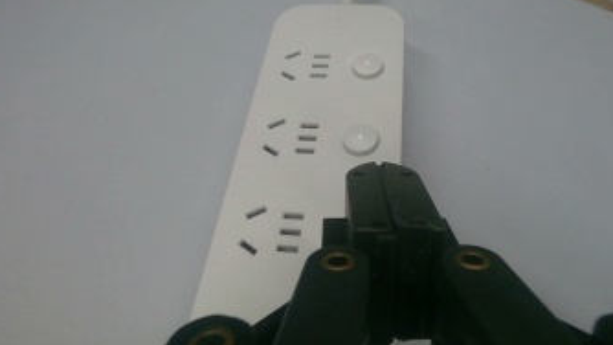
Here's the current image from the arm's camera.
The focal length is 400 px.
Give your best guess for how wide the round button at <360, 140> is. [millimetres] Around 14 millimetres, I'd say.
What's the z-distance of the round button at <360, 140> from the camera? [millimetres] I'd estimate 162 millimetres.
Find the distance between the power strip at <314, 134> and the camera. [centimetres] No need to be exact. About 17 centimetres.
